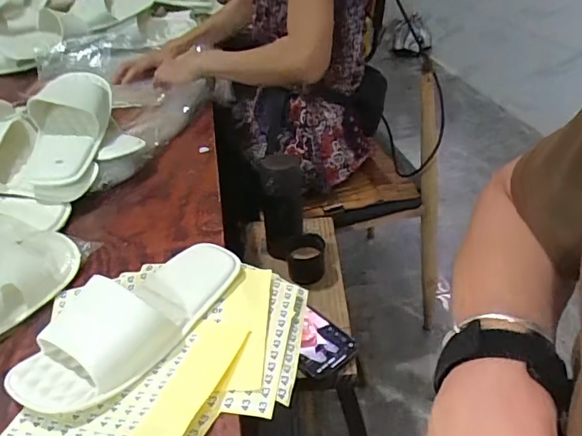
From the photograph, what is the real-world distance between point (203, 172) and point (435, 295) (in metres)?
0.77

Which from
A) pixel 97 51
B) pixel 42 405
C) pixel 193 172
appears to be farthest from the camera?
pixel 97 51

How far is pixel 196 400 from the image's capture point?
40.4cm

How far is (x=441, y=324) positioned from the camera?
50.18 inches

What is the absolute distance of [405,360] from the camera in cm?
122.2

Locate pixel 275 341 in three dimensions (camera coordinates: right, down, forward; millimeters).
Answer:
(-14, 115, 460)

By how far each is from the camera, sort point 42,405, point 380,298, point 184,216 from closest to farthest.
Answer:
point 42,405, point 184,216, point 380,298

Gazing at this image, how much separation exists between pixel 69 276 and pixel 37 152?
229 millimetres

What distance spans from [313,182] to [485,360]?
0.78 meters

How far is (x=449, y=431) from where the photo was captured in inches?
9.69

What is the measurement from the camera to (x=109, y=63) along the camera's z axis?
120.2 cm

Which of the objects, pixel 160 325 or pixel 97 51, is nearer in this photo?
pixel 160 325

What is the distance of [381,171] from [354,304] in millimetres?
466

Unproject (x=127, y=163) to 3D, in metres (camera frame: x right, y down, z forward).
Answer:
(-0.239, -0.080, 0.721)

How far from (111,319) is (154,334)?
0.131 feet

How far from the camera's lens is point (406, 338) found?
4.180ft

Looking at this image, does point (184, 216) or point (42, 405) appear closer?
point (42, 405)

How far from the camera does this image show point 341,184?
1.05 m

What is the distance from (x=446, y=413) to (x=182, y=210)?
469mm

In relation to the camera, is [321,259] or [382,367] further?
[382,367]

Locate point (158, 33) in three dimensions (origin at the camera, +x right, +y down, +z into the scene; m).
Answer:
(-0.352, -0.492, 1.308)

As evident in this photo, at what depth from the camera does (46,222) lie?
62.6 centimetres

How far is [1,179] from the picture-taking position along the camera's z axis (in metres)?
0.68
